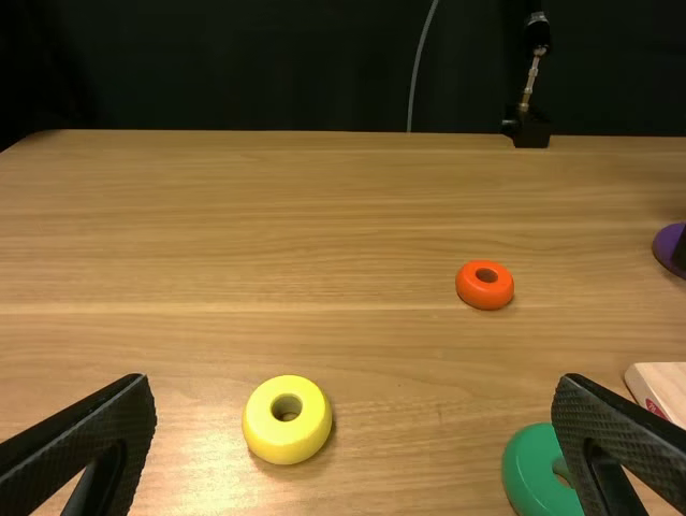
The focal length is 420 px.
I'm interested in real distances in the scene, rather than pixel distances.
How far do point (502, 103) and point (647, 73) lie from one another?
0.742ft

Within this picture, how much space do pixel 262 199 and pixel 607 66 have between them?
580mm

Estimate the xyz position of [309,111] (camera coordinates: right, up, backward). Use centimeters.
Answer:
(-5.2, 23.2, -66.2)

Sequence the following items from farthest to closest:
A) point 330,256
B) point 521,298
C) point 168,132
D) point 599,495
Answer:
point 168,132
point 330,256
point 521,298
point 599,495

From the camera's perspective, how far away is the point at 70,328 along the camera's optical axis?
11.64 inches

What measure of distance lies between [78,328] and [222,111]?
463 mm

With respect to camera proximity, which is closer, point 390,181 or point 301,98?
point 390,181

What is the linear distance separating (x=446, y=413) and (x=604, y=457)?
191 millimetres

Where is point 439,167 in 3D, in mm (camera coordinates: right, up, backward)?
(117, 110, -509)

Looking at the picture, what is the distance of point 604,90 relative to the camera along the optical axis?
657 mm

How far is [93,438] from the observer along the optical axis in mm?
65

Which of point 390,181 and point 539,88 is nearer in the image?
point 390,181

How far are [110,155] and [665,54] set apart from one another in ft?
2.64

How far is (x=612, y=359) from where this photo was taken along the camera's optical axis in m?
0.28

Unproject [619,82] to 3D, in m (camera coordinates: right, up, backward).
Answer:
(0.436, 0.277, -0.649)

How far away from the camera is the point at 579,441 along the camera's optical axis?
7.3 cm

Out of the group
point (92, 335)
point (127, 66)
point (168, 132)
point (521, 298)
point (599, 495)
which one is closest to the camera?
point (599, 495)

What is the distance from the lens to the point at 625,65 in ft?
2.08

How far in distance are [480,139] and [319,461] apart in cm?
49.6

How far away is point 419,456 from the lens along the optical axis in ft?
0.75

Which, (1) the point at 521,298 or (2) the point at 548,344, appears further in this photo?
(1) the point at 521,298

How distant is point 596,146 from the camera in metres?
0.57

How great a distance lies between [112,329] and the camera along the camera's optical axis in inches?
11.63
